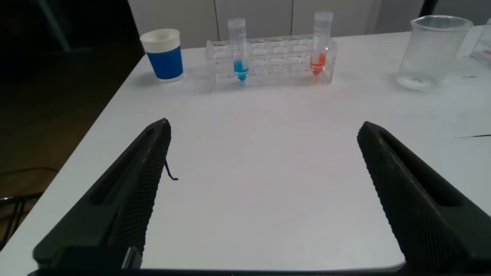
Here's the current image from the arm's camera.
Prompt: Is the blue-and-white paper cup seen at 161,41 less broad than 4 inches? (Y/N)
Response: Y

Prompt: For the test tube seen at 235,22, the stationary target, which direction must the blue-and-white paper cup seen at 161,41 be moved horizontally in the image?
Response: right

